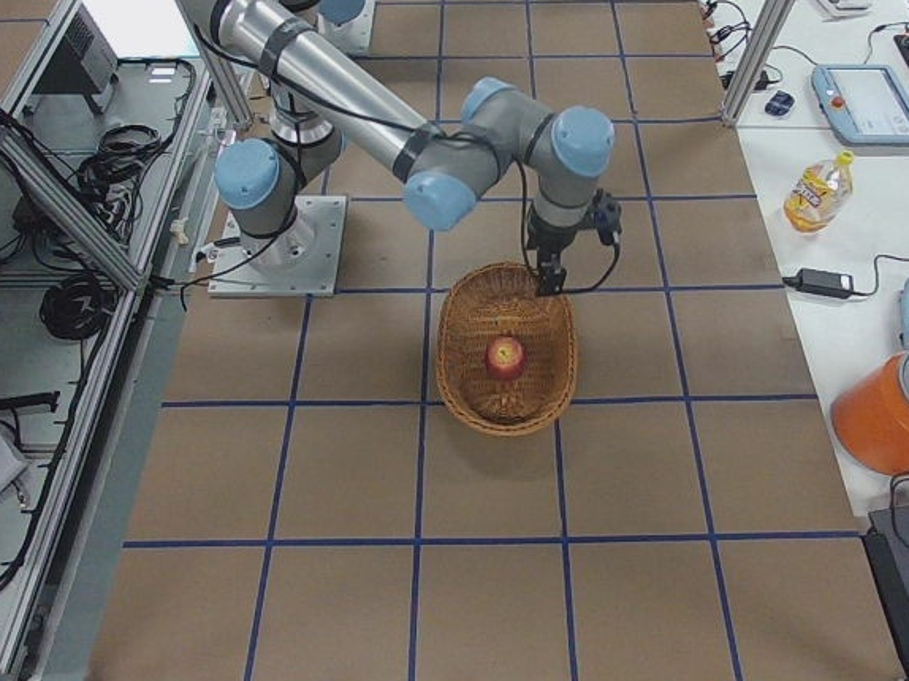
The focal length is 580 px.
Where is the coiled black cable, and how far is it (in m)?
(76, 306), 2.000 m
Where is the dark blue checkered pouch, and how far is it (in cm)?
(778, 105), 153.3 cm
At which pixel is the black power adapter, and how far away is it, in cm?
(813, 281), 125.5 cm
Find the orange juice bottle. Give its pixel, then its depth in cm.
(822, 189), 125.0 cm
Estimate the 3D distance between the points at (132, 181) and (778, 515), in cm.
231.9
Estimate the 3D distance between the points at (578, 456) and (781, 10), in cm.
95.3
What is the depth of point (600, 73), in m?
1.506
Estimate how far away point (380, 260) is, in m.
1.222
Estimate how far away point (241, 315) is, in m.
1.155
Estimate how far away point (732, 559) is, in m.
0.927
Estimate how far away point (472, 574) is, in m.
0.924
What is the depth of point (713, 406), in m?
1.055
